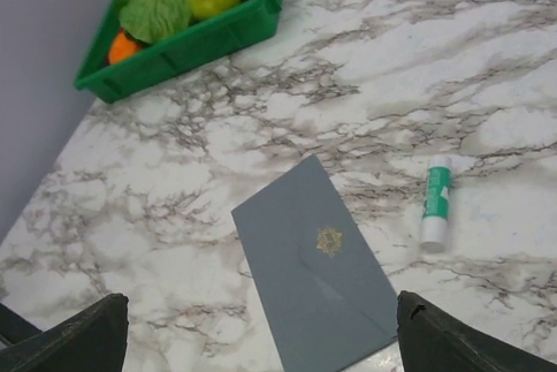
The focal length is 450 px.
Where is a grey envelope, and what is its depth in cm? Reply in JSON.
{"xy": [328, 298], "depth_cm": 38.3}
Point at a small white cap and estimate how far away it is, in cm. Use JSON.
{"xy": [433, 225], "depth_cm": 35.5}
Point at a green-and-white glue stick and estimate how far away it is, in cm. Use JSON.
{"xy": [437, 173], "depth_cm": 36.9}
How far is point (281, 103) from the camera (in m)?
0.544
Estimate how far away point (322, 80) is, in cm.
52.6
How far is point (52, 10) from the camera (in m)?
0.773
